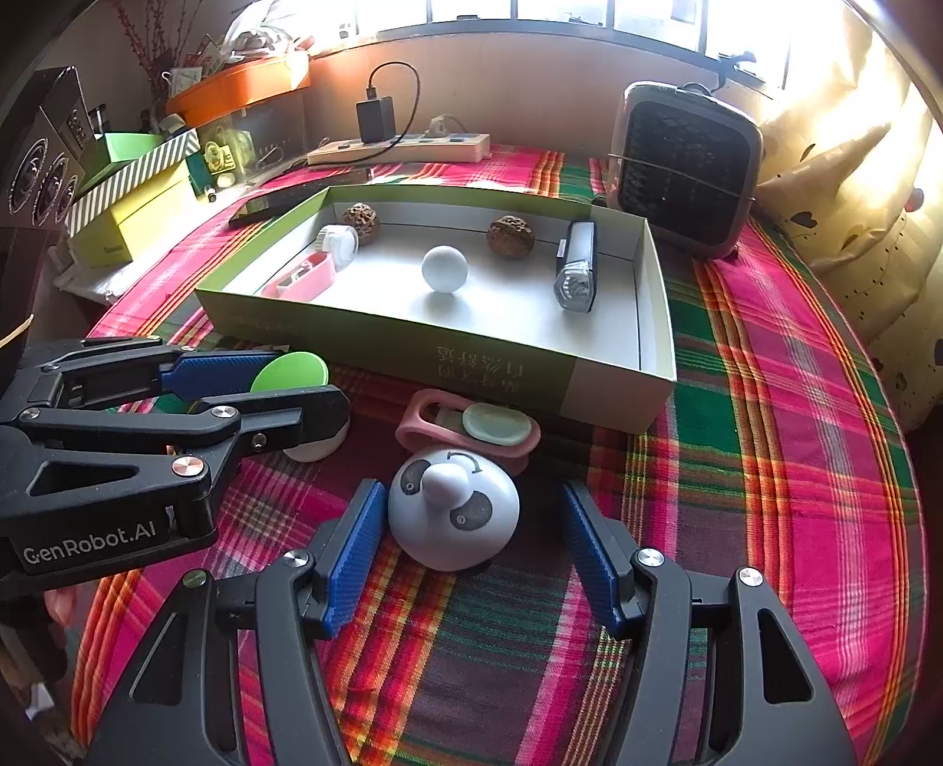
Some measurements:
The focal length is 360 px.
[request] With respect to the picture, does the lamp head down or up to reach the panda dome?
[reply] Down.
[request] The ball doesn't move. Which direction in the frame, up or down, does the clip holder at pixel [469, 428] have to travel to reach it?
[reply] Up.
[request] In this gripper camera view, is the panda dome too wide to fit between fingers that open to 5.9 centimetres? True or false?
[reply] False.
[request] Would the robot find the ball too wide for its fingers, which open to 1 centimetre? True or false?
[reply] True.
[request] For the panda dome to reach the ball, which depth direction relative to the camera is needed: farther or closer?
[reply] Farther.
[request] If the gripper picked up the lamp, would it bring it closer to the camera or farther from the camera to place it at the panda dome?
[reply] Closer.
[request] Against the panda dome, is the open box at pixel [507, 369] down or up in the picture?
[reply] Up.
